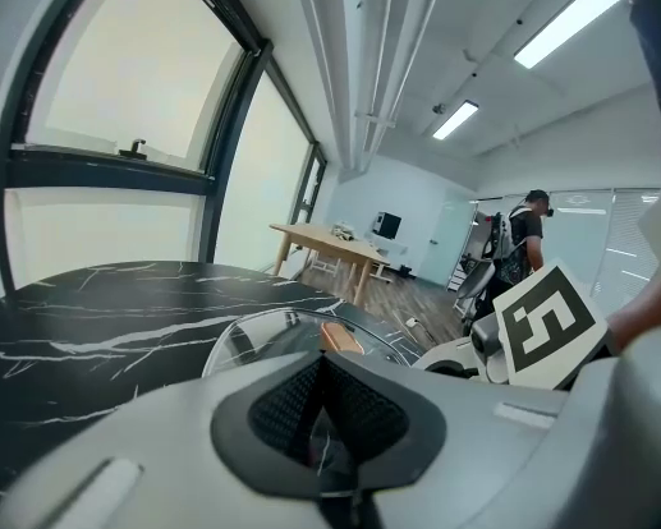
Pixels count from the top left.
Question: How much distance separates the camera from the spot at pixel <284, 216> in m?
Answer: 2.28

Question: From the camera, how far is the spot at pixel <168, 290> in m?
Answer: 0.28

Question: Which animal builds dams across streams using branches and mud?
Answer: The beaver

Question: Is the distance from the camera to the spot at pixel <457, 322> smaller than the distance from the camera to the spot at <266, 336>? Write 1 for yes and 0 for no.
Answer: 0

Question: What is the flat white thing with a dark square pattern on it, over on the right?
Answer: A square visual marker tag

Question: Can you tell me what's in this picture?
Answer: A wide-angle view from a gripper over a black marble-patterned table with a clear, round container on it, in a room with big windows, a wooden table and a person in a dark cap standing in the background.

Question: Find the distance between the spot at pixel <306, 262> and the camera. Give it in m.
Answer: 2.88

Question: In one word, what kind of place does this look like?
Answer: Office

